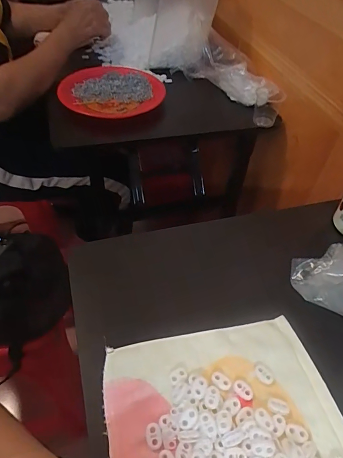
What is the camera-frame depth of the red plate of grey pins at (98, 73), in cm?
80.3
